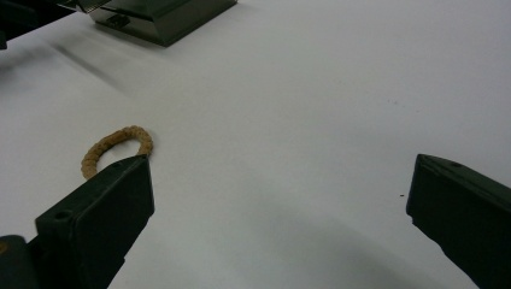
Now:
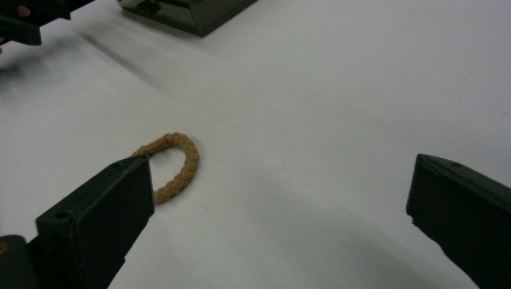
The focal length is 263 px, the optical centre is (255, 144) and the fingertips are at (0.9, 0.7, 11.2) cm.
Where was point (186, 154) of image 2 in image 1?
[141, 143]
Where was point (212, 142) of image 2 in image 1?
[166, 133]
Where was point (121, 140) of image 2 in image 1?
[84, 135]
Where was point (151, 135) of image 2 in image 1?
[112, 129]
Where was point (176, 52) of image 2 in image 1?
[142, 60]
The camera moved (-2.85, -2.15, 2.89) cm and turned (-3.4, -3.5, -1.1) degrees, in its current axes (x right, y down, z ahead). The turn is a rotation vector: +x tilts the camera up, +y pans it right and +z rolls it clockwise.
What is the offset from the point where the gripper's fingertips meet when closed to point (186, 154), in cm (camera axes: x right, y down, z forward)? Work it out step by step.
In image 1: (141, 143)
Lens distortion: small
With the camera's turn undone = (141, 143) rotated by (3.4, 3.5, 1.1) degrees = (160, 126)
Shift in y = 126 - 154 = -28 px
Pixels from centre = 126 - 144 = -18 px
Depth = (focal length * move down - pixels from centre * move ahead) / shift = (263 * (-2.15) - (-18) * 2.89) / (-28) = (-565.45 - (-52.02)) / (-28) = -513.43 / (-28) = 18.3 cm
Right of the camera = (x - centre x) * depth / focal length = (186 - 255) * 18.3 / 263 = -4.8 cm
Down from the camera = (y - centre y) * depth / focal length = (154 - 144) * 18.3 / 263 = 0.7 cm
Offset = (right, down, depth) - fingertips = (-4.8, 0.7, 18.3) - (0.9, 0.7, 11.2) = (-5.7, 0.0, 7.1) cm
Between the fingers? no
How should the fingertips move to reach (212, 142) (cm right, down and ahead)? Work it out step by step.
In image 1: (166, 133)
Lens distortion: small
With the camera's turn undone = (166, 133) rotated by (3.4, 3.5, 1.1) degrees = (184, 116)
Shift in x = 184 - 212 = -28 px
Pixels from centre = 184 - 255 = -71 px
Depth = (focal length * move right - pixels from centre * move ahead) / shift = (263 * (-2.85) - (-71) * 2.89) / (-28) = (-749.55 - (-205.19)) / (-28) = -544.36 / (-28) = 19.4 cm
Right of the camera = (x - centre x) * depth / focal length = (212 - 255) * 19.4 / 263 = -3.2 cm
Down from the camera = (y - centre y) * depth / focal length = (142 - 144) * 19.4 / 263 = -0.1 cm
Offset = (right, down, depth) - fingertips = (-3.2, -0.1, 19.4) - (0.9, 0.7, 11.2) = (-4.1, -0.8, 8.2) cm
Between the fingers? no
